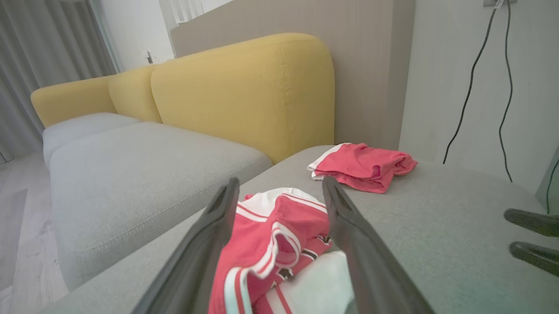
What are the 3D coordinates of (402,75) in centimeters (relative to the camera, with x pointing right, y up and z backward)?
(48.1, 35.8, -81.8)

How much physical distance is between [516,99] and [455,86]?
0.19 m

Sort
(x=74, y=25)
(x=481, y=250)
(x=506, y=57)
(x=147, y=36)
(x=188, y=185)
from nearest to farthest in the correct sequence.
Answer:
1. (x=481, y=250)
2. (x=188, y=185)
3. (x=506, y=57)
4. (x=147, y=36)
5. (x=74, y=25)

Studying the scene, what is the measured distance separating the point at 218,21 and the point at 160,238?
1.22 metres

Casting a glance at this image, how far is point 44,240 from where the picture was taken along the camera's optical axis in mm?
947

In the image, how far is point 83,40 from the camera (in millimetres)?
2511

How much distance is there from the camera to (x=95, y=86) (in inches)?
79.27

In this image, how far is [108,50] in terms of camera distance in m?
2.67

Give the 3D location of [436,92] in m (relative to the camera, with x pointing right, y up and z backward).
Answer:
(0.632, 0.300, -0.841)

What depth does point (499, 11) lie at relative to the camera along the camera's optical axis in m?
0.63

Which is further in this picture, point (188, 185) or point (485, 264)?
point (188, 185)

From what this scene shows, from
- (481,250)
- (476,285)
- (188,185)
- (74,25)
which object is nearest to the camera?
(476,285)

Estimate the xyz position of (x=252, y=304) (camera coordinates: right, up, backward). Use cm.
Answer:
(-2.1, -10.8, -16.5)

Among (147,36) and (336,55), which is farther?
(147,36)

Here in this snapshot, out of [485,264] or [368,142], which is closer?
[485,264]

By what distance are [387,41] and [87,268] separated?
96.3 cm

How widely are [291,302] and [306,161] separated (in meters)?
0.39

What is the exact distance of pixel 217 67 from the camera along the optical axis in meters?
0.80

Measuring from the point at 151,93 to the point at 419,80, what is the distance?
1518 mm

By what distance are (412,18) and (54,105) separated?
2.79 m

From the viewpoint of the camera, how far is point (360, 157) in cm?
41.2

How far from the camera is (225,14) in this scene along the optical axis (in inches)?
42.81

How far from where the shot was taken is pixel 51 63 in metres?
2.34
